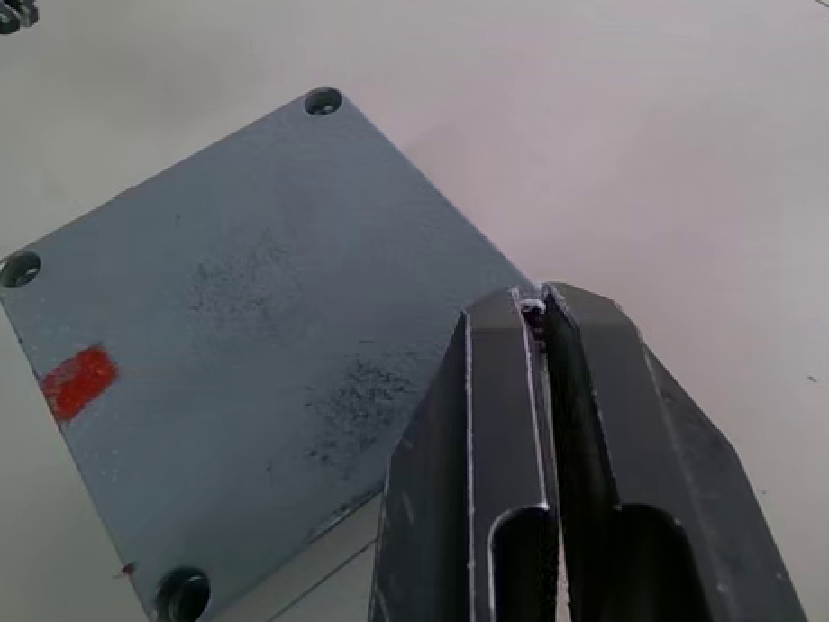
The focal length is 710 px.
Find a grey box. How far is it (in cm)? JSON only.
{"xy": [233, 330], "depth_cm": 11.1}
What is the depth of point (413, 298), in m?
0.114
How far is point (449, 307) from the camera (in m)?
0.112
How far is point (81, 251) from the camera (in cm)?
12.4
